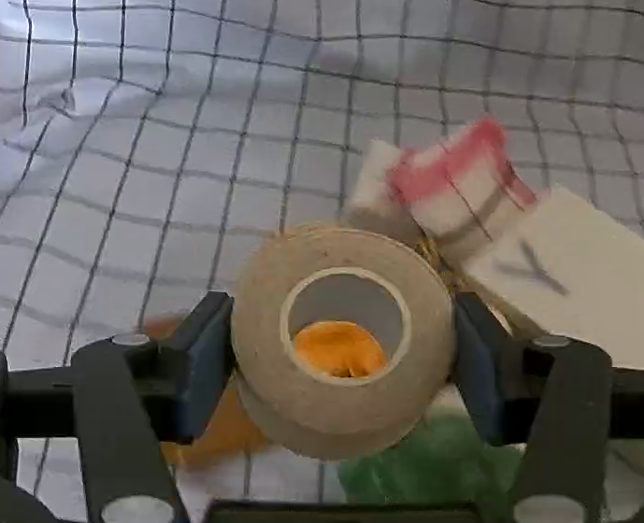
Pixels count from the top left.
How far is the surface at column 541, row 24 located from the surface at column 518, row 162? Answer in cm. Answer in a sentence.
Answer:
Measured point to point, the surface at column 541, row 24 and the surface at column 518, row 162 are 10.2 centimetres apart.
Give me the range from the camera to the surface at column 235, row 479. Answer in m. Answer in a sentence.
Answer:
Seen from the camera, the surface at column 235, row 479 lies at a depth of 0.316 metres.
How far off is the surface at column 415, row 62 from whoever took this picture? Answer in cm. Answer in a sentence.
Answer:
Relative to the camera, the surface at column 415, row 62 sits at a depth of 49.6 centimetres.
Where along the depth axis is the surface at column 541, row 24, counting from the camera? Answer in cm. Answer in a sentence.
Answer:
In this image, the depth of the surface at column 541, row 24 is roughly 46.0 centimetres.
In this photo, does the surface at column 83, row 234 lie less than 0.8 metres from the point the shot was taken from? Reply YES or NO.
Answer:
YES
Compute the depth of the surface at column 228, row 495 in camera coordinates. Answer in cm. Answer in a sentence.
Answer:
The range from the camera to the surface at column 228, row 495 is 31.1 centimetres.
